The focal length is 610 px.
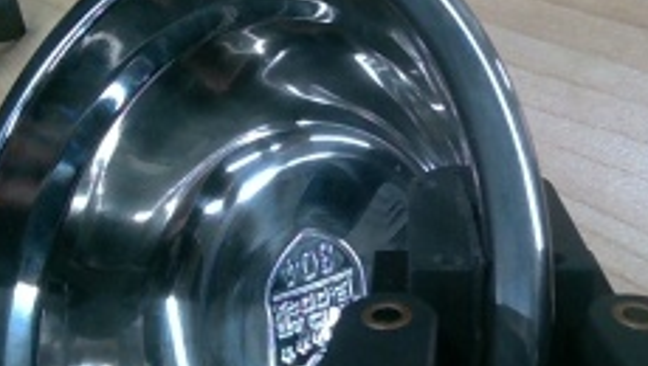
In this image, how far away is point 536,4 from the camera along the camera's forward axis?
156mm

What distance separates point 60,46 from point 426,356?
13.9 cm

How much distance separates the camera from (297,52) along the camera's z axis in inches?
6.14

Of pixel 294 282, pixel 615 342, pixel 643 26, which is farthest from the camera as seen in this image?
pixel 294 282

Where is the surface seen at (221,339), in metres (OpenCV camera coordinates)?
(-0.027, 0.043, 0.174)

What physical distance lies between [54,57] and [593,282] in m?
0.15

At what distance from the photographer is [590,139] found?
0.14 meters

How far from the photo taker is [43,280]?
0.594 feet

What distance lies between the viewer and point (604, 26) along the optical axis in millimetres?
142

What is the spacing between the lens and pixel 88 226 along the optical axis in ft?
0.60

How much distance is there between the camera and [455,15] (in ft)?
0.28

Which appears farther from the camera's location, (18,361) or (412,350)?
(18,361)

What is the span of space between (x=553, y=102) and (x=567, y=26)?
0.02 m

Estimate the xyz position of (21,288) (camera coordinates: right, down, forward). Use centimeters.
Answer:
(-8.0, 2.8, 17.9)

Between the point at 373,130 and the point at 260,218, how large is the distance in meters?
0.04

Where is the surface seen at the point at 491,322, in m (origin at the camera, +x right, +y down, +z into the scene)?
(0.021, 0.017, 0.074)

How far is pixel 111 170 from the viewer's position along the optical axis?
0.600ft

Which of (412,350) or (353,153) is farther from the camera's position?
(353,153)

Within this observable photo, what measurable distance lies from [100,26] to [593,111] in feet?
0.40

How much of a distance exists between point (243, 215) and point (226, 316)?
28 millimetres

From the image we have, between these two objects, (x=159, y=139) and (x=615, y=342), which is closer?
(x=615, y=342)

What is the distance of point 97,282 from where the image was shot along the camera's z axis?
0.601 feet

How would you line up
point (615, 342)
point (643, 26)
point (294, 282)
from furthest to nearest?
1. point (294, 282)
2. point (643, 26)
3. point (615, 342)
